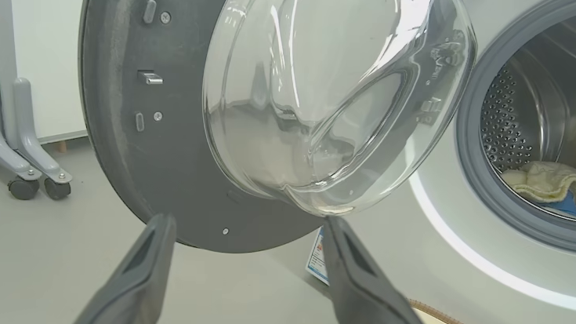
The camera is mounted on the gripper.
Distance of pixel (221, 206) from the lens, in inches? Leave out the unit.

15.7

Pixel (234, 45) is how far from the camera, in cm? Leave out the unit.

29.3

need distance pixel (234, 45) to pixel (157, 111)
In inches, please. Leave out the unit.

3.2

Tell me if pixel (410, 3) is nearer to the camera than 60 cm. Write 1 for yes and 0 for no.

1

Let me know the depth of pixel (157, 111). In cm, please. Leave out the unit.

30.0

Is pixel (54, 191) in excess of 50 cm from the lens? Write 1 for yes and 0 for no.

1

